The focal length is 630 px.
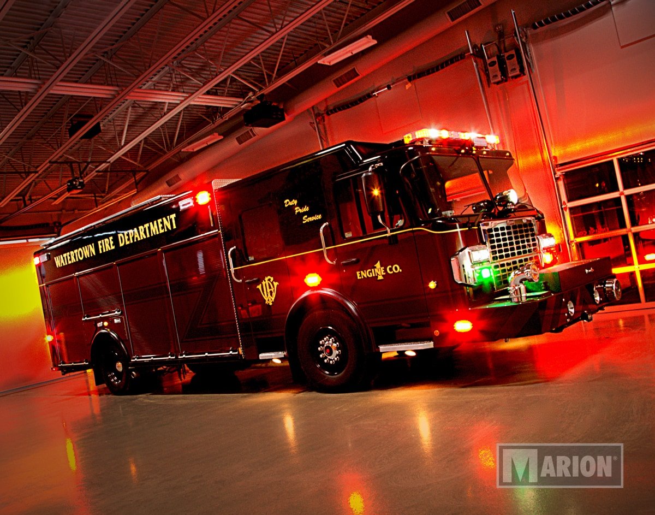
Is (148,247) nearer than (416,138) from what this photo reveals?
No

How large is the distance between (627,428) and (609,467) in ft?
2.35

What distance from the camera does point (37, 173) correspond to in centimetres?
1631

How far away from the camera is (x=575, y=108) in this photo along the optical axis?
10.5 meters

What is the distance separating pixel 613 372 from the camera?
6094 mm

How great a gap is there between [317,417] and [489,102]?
7295mm

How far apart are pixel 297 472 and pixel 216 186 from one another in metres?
4.66

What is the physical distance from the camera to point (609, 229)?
1077 centimetres

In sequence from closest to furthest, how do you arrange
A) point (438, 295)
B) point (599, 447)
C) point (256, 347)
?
1. point (599, 447)
2. point (438, 295)
3. point (256, 347)

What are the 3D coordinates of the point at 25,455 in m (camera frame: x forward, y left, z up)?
(7.21, 3.47, -2.28)

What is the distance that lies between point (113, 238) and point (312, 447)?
20.3ft

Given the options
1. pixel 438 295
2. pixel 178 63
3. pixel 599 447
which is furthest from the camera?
pixel 178 63

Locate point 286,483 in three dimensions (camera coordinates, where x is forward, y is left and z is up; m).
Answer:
(4.48, 0.29, -1.61)

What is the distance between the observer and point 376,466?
4.51 meters

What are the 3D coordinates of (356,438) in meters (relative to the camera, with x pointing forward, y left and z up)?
(5.35, -0.25, -1.54)

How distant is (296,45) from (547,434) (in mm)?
10430

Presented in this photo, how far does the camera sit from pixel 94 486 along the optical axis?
208 inches

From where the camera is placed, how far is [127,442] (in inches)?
272

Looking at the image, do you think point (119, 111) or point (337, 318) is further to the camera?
point (119, 111)

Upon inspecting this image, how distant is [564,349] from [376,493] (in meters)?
4.70

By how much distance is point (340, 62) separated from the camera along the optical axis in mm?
13109

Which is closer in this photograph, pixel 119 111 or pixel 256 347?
pixel 256 347

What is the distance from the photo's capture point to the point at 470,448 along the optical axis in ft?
14.8
